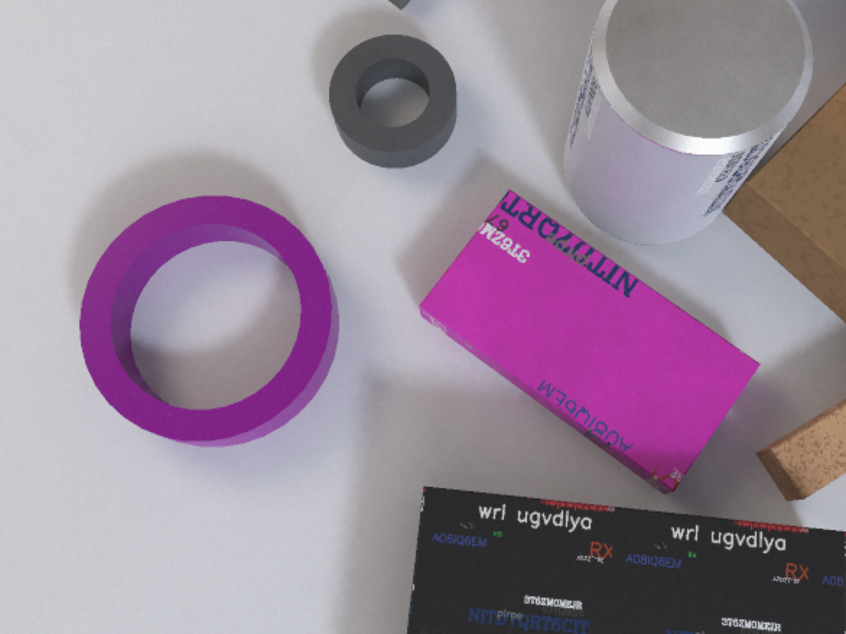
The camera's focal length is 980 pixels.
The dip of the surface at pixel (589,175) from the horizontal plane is 90°.
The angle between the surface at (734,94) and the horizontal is 0°.
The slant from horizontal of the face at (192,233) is 89°.
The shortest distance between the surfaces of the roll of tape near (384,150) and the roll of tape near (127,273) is 45 mm.
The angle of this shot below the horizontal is 77°.
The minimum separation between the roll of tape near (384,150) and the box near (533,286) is 39 mm.
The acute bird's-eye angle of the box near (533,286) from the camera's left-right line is 37°.
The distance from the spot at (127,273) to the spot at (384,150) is 116 mm.
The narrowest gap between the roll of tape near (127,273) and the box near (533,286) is 35 mm.
